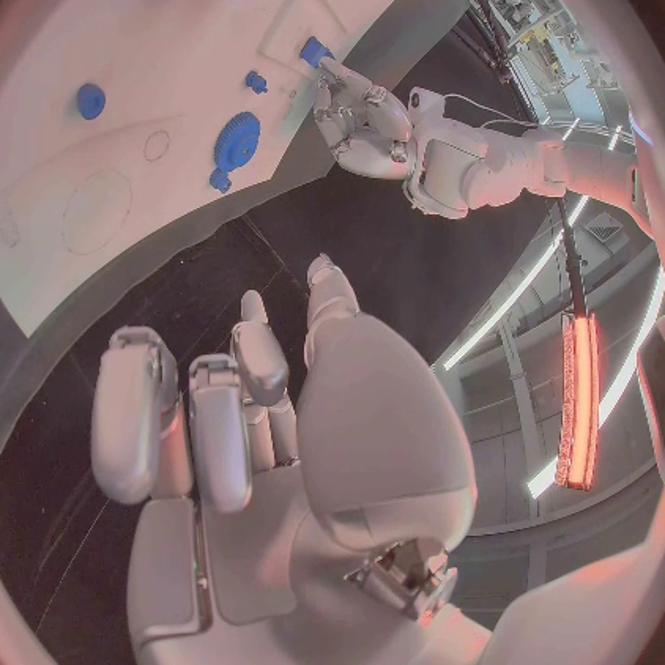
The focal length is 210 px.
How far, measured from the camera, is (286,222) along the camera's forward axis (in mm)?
907

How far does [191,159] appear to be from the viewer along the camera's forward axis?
0.148 m

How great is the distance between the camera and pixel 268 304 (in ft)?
2.628

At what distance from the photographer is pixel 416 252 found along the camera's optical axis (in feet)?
3.401

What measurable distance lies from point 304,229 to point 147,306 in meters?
0.712

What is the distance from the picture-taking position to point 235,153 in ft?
0.580

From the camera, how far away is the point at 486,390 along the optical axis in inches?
102.28

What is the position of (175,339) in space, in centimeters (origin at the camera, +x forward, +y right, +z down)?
(58.7, -52.2, 1.7)

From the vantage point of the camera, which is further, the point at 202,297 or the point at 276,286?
the point at 276,286

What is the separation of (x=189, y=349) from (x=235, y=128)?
64.6cm

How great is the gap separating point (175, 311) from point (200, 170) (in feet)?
1.874

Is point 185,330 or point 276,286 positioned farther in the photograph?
point 276,286

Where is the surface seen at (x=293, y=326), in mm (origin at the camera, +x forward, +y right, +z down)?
(856, -157, -18)

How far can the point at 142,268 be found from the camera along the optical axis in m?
0.190

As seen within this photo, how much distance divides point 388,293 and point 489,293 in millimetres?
683

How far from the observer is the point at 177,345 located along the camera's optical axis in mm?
592

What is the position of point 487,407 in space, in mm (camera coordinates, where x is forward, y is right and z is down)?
(2488, 2195, 815)

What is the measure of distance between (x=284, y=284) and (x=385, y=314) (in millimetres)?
561

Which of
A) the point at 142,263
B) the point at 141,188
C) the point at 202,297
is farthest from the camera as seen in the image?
the point at 202,297

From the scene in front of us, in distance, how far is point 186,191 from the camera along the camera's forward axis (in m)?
0.174

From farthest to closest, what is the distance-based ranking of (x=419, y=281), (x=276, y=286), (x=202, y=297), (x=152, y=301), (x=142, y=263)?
(x=419, y=281) > (x=276, y=286) > (x=202, y=297) > (x=152, y=301) > (x=142, y=263)

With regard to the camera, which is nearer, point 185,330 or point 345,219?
point 185,330

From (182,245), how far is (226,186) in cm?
10.6
